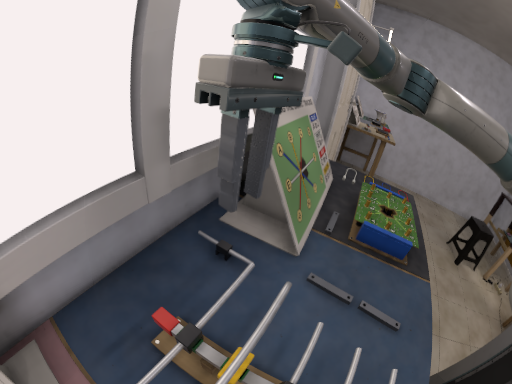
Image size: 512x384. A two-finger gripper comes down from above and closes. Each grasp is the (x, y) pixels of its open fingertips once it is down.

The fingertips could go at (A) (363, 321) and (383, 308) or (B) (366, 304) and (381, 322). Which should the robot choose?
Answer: A

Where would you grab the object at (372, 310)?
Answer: [[375, 324], [381, 309]]

